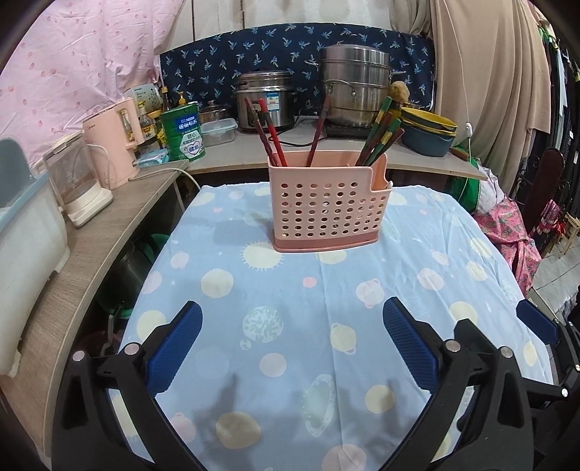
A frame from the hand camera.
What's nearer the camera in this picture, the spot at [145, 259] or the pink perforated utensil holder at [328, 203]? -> pink perforated utensil holder at [328, 203]
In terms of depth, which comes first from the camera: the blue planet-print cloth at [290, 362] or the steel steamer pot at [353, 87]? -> blue planet-print cloth
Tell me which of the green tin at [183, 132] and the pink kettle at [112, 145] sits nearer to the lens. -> pink kettle
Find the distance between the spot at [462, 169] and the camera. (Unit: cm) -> 60.4
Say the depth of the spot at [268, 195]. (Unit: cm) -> 48.7
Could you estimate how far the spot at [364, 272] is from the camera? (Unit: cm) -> 32.1
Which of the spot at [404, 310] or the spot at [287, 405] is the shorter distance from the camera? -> spot at [404, 310]
